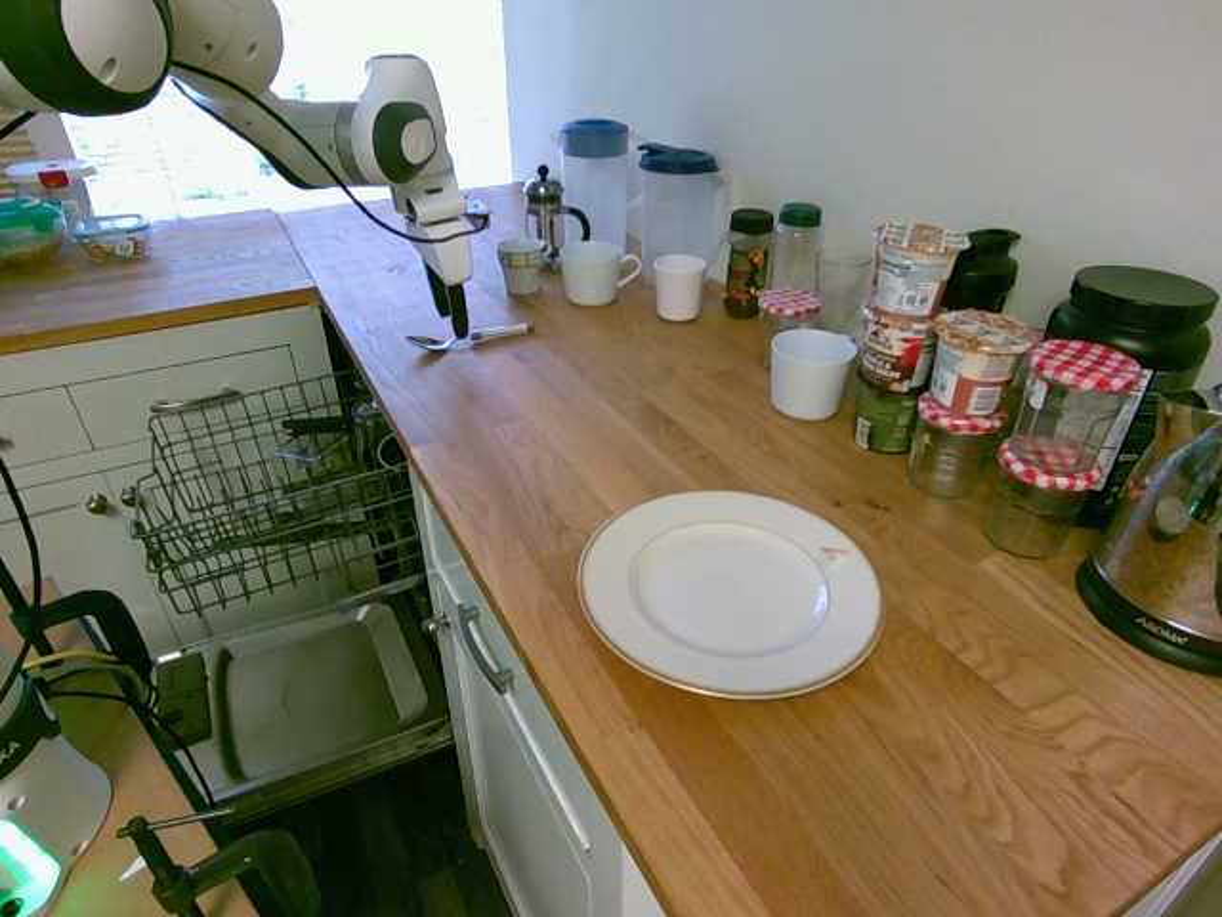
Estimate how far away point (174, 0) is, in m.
0.527
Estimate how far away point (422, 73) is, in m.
0.851
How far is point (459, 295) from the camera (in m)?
0.981
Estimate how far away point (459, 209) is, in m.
0.896
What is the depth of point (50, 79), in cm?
42.9
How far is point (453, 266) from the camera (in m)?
0.916
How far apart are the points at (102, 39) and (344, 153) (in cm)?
38.2
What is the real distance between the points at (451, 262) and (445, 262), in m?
0.007
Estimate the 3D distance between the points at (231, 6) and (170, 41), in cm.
11.5
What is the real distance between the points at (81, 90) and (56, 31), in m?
0.032
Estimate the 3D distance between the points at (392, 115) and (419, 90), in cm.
7.9
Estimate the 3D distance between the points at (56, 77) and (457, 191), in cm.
51.0
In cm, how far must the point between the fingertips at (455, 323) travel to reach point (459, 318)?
6.0
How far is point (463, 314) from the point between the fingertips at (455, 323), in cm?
6.3
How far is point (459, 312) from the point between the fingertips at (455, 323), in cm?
6.6
